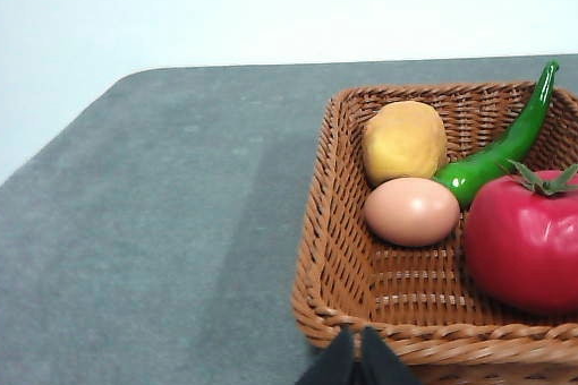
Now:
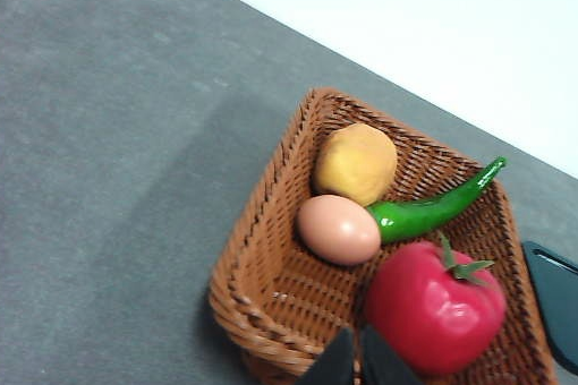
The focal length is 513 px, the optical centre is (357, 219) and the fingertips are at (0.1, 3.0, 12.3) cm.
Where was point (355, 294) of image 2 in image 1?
[459, 267]
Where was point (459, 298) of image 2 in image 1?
[561, 213]
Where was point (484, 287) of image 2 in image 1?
out of view
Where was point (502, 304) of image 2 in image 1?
out of view
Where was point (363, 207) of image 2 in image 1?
[427, 179]
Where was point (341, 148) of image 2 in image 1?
[378, 134]
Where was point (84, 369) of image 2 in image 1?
out of view
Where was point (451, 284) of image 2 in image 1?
[545, 204]
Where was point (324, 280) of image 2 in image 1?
[420, 266]
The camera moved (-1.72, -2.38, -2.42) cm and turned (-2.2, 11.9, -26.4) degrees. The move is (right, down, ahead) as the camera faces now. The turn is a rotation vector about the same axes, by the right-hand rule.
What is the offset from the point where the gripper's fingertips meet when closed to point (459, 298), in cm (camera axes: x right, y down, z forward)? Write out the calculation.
Match in image 1: (561, 213)
Lens distortion: small
Corrected for the turn = (561, 213) rotated by (2.2, -11.9, 26.4) degrees = (436, 258)
Parallax in y = 258 − 298 = -40 px
Pixels from centre = 258 − 219 = 39 px
Depth = (focal length × move down − pixels from centre × move ahead) / parallax = (513 × (-2.38) − 39 × (-2.42)) / (-40) = (-1220.94 − (-94.38)) / (-40) = -1126.56 / (-40) = 28.2 cm
Right of the camera = (x − centre x) × depth / focal length = (459 − 357) × 28.2 / 513 = 5.6 cm
Down from the camera = (y − centre y) × depth / focal length = (298 − 219) × 28.2 / 513 = 4.3 cm
From the fingertips = (right, down, depth) − fingertips = (5.6, 4.3, 28.2) − (0.1, 3.0, 12.3) = (5.5, 1.3, 15.9) cm
Would the fingertips close on that exact spot? no
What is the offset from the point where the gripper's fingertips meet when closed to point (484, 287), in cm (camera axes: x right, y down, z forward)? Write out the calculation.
Match in image 1: out of view, so can't triangulate
Depth ≈ 29.2 cm
Right of the camera = (x − centre x) × depth / focal length = (484 − 357) × 29.2 / 513 = 7.2 cm
Down from the camera = (y − centre y) × depth / focal length = (287 − 219) × 29.2 / 513 = 3.9 cm
From the fingertips = (right, down, depth) − fingertips = (7.2, 3.9, 29.2) − (0.1, 3.0, 12.3) = (7.1, 0.9, 16.9) cm
Would the fingertips close on that exact spot? no
